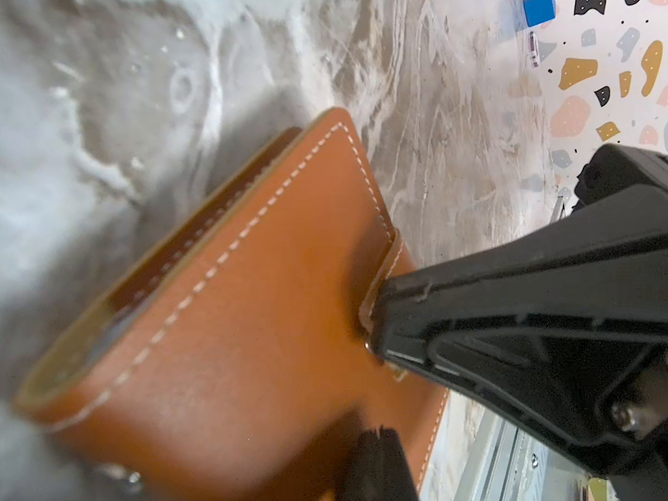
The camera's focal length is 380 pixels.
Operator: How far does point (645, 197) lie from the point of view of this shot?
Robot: Approximately 3.5 in.
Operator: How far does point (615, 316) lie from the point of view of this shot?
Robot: Approximately 2.8 in.
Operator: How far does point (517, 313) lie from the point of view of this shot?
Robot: Approximately 3.1 in.
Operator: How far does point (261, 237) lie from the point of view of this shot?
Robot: Approximately 2.8 in.
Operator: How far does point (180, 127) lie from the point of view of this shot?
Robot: Approximately 3.1 in.
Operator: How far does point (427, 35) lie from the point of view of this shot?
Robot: Approximately 7.1 in.
